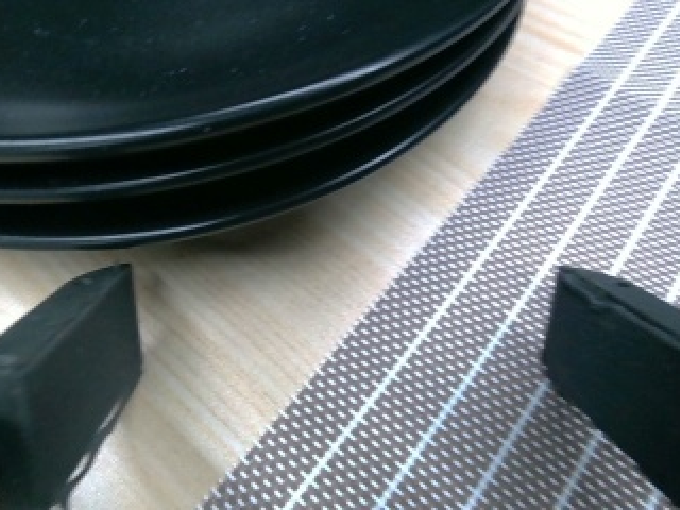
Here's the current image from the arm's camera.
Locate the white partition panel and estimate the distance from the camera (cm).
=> can't see any white partition panel
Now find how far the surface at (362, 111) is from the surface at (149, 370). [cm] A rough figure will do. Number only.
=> 7
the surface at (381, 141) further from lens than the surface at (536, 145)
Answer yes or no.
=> no
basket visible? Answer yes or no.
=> no
